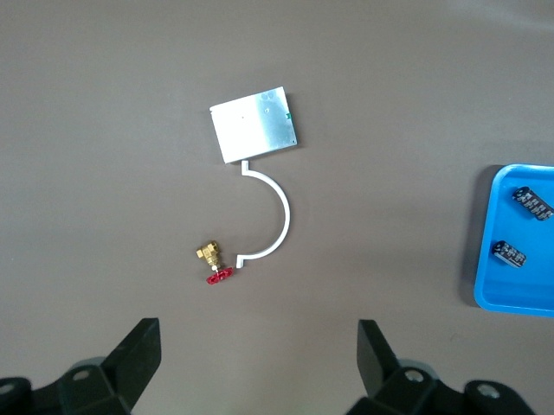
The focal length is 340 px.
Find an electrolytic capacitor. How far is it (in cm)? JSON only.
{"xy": [503, 250], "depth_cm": 58.0}
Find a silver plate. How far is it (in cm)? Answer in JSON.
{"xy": [253, 124], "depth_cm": 57.1}
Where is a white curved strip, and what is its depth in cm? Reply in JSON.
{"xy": [247, 172], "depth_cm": 60.0}
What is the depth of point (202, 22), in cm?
58.7
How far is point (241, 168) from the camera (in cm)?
59.8
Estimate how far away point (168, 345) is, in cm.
67.6
